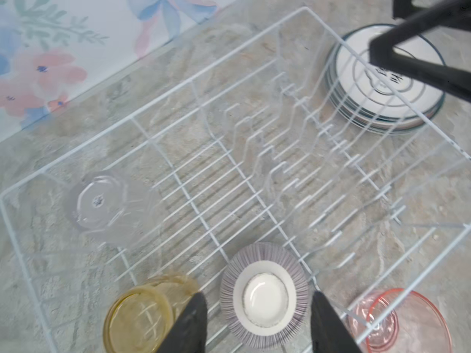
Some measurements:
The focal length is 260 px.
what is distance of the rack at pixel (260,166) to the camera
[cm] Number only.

40.9

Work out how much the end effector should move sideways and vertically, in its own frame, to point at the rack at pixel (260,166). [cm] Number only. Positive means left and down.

-0.8, 10.6

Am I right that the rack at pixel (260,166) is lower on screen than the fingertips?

no

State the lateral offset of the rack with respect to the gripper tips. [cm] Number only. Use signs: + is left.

-0.8

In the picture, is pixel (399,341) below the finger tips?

yes

